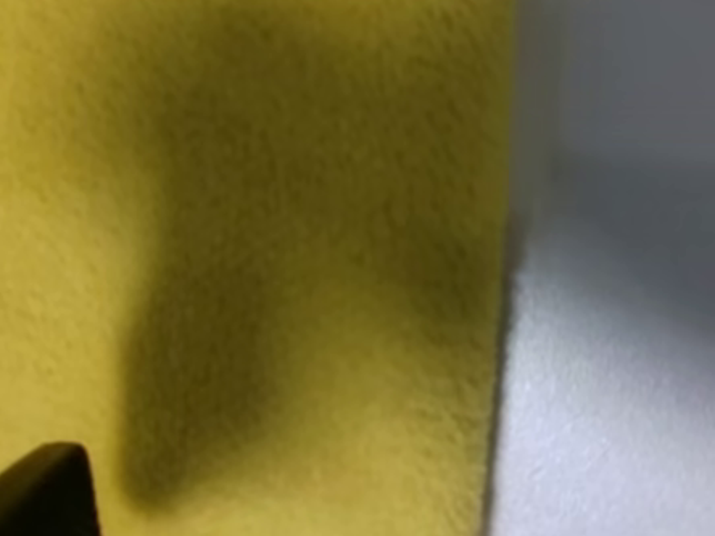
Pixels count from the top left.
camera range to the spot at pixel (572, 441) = 11 centimeters
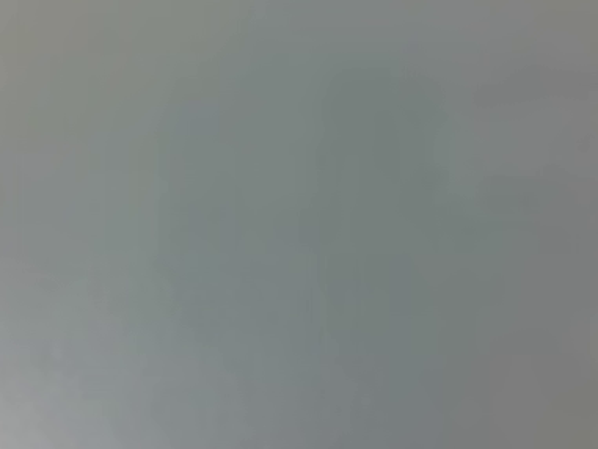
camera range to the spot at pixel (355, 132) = 37 centimeters
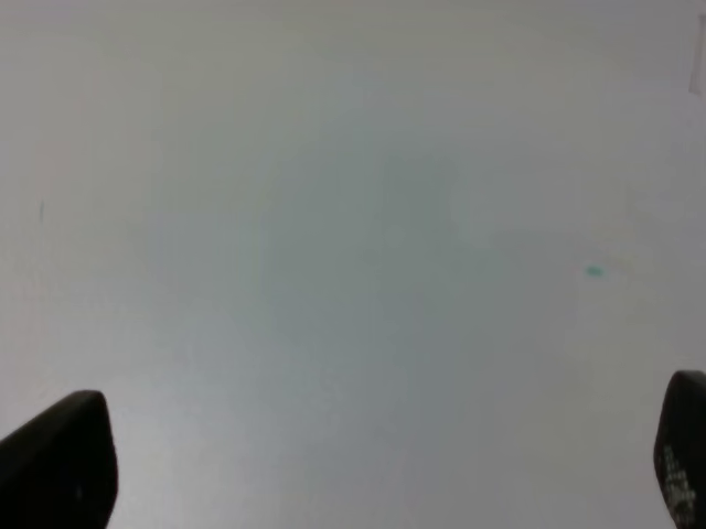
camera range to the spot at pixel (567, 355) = 33 centimeters
